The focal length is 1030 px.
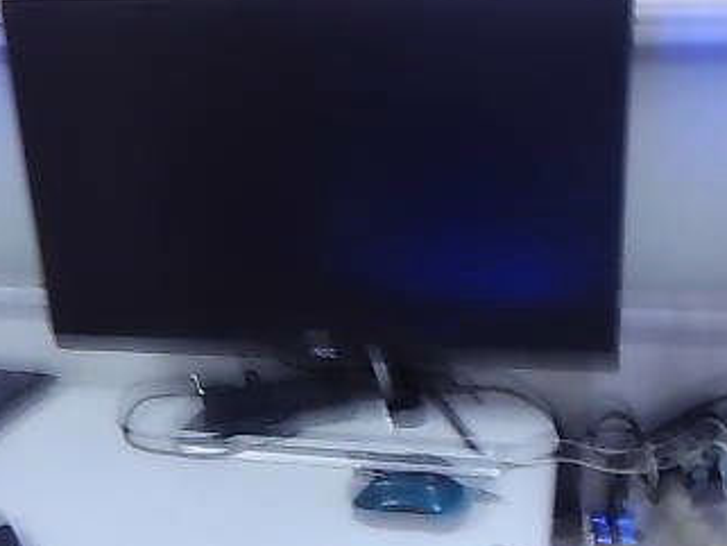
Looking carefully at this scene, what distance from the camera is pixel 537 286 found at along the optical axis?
0.890 meters

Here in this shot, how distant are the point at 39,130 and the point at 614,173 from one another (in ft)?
1.638

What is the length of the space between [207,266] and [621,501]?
1.404ft

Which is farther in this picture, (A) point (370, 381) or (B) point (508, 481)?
(A) point (370, 381)

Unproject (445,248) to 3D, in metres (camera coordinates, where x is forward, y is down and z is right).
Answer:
(0.897, -0.022, 0.071)

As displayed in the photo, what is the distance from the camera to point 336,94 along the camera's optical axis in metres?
0.879

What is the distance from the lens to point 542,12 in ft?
2.704

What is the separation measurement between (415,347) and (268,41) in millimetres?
290

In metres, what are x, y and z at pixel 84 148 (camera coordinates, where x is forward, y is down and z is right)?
(0.935, -0.107, -0.242)

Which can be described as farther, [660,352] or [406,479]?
[660,352]

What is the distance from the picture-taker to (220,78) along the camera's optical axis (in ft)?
2.940

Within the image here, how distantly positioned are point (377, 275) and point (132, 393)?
12.95 inches

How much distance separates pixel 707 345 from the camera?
0.982 metres

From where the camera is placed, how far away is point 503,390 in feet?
3.383

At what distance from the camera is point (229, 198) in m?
0.922

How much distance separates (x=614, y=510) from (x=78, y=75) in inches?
23.53

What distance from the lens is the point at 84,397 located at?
3.555ft

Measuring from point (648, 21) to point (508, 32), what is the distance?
0.541 feet

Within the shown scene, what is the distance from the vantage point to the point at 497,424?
97.1cm

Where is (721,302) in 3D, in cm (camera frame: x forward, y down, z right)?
(99.6, 2.8, 35.2)
